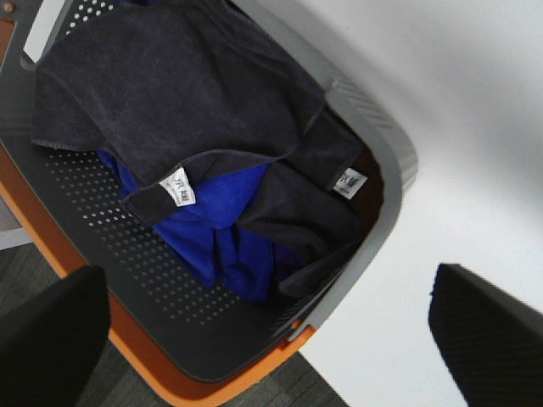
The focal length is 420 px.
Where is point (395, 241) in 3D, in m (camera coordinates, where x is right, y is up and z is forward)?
(0.126, -0.056, 0.420)

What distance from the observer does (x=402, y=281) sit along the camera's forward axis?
1.385 feet

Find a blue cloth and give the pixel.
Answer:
(213,230)

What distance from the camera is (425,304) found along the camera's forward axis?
16.30 inches

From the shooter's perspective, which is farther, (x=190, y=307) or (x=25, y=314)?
(x=190, y=307)

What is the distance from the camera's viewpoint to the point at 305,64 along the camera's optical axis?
10.30 inches

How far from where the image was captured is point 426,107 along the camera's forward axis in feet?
1.292

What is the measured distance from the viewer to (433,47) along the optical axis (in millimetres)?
386

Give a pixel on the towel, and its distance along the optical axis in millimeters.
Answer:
(170, 85), 385 millimeters

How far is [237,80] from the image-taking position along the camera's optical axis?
38.6cm

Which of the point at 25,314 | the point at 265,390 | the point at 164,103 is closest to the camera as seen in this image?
the point at 25,314

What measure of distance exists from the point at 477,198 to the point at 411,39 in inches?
6.25

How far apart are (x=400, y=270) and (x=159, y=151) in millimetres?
264

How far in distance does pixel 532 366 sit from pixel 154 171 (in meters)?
0.368

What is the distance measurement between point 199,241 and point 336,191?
6.03 inches

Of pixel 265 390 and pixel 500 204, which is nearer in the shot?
pixel 500 204

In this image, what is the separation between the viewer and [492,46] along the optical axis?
0.365 meters

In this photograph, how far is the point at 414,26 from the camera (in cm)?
39.2

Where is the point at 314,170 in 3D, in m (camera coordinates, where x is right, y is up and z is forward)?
(0.041, 0.014, 0.390)
